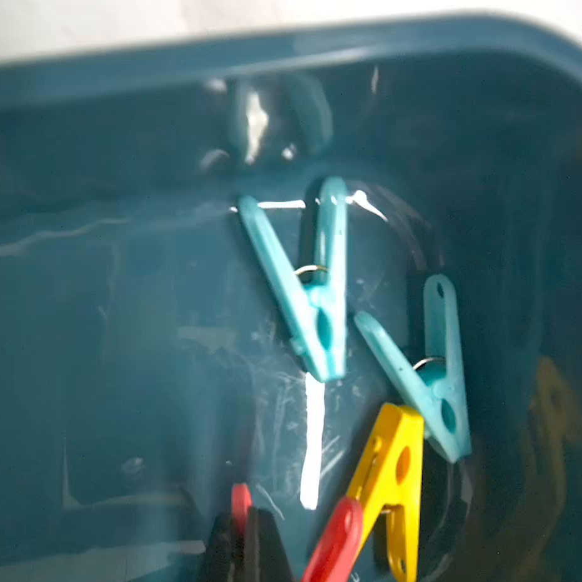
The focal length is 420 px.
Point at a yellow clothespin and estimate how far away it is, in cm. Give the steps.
Location: (384, 486)
Edge pixels: (347, 492), (420, 496)
Size in the image = sqrt((420 - 347)^2 + (496 - 492)^2) = 73 px
True size: about 2.4 cm
Depth = focal length * true size / size in the image = 420 * 2.4 / 73 = 13.8 cm
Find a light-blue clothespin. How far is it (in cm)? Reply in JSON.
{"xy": [313, 303], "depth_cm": 12.2}
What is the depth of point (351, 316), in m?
0.132
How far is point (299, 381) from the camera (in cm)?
13.1
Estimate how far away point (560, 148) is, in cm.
8.6
